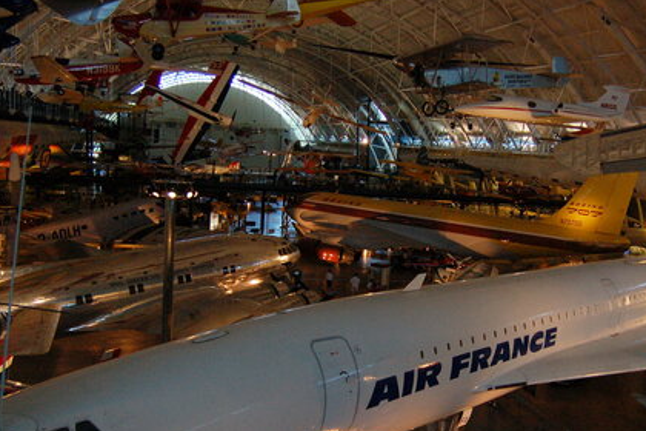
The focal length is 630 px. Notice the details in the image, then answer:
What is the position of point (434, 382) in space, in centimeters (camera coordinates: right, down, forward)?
(185, 277, 1011)

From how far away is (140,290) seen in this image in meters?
19.6

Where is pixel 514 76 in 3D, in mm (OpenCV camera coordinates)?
(10404, -7551, 33493)

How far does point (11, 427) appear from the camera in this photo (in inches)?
273

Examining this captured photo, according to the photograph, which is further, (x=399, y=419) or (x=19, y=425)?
(x=399, y=419)

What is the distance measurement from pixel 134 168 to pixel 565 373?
4056cm

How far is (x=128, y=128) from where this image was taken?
256ft

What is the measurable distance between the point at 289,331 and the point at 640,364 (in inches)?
332

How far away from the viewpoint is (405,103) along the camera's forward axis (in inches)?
2710

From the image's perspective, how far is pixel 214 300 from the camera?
1996cm

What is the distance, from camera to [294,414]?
835 cm

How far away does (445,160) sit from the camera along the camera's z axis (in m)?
52.3

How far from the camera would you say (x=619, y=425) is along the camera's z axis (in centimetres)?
1491

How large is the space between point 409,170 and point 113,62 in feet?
76.1

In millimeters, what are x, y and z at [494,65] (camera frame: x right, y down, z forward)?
(9103, -7937, 32836)

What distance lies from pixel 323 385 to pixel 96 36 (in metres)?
53.1

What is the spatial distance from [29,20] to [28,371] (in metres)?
25.3

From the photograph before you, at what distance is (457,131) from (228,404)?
6072cm

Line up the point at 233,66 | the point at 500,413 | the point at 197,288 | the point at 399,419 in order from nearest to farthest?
the point at 399,419 → the point at 500,413 → the point at 197,288 → the point at 233,66

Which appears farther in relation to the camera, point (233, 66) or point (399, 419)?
point (233, 66)

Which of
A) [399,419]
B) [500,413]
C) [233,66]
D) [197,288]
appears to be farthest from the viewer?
[233,66]

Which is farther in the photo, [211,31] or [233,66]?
[233,66]

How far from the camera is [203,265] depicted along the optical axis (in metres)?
22.1
